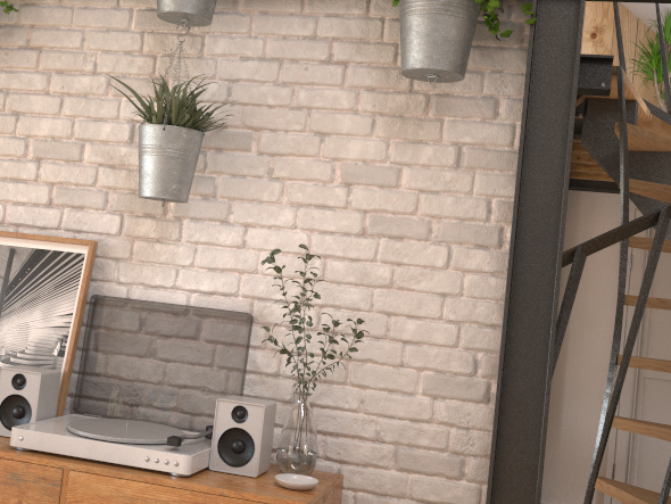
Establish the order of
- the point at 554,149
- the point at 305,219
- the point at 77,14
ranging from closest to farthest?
the point at 554,149 → the point at 305,219 → the point at 77,14

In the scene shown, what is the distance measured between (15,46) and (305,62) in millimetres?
965

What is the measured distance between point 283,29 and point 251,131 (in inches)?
12.6

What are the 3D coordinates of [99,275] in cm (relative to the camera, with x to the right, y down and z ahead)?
(-72, 7, 306)

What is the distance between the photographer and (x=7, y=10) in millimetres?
3070

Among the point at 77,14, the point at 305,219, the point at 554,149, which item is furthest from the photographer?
the point at 77,14

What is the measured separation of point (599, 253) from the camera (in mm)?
7349

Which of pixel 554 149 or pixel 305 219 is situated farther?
pixel 305 219

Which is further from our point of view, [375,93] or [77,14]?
[77,14]

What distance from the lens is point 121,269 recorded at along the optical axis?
10.0 ft

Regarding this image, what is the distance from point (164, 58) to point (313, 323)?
36.8 inches

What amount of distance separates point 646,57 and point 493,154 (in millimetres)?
4379

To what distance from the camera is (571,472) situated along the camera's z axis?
288 inches

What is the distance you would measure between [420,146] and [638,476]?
5.07 metres

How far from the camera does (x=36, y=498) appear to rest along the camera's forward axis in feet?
8.44

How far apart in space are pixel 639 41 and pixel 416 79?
4.55m

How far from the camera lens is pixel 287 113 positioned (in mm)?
2964

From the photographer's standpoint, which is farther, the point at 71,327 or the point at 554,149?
the point at 71,327

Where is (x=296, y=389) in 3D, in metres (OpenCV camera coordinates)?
(-0.11, 0.38, 2.78)

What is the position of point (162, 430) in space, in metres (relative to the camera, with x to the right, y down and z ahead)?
(-0.48, 0.49, 2.80)

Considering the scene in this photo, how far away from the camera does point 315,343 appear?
2.91m

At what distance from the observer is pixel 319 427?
2.89 metres

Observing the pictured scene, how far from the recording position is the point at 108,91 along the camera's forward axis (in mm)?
3092
